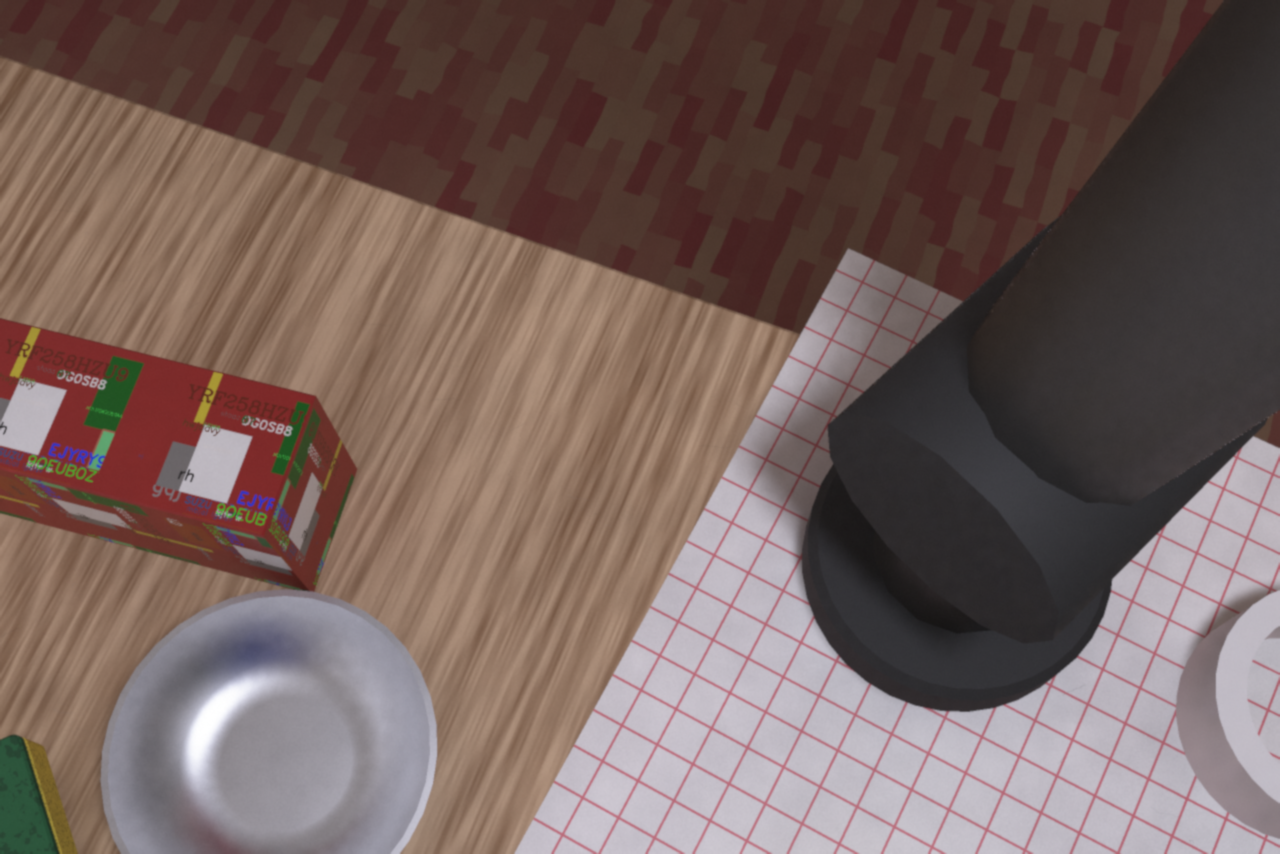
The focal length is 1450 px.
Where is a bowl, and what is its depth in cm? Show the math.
Pixel: (271, 734)
Edge pixels: (109, 721), (435, 721)
Apparent size = 435 − 109 = 326 px
Physical size ≈ 13.6 cm
Depth = focal length × physical size / apparent size = 1450 × 13.6 / 326 = 60.5 cm
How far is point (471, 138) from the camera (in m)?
1.687
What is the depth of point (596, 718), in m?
0.636
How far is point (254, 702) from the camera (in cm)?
63.7
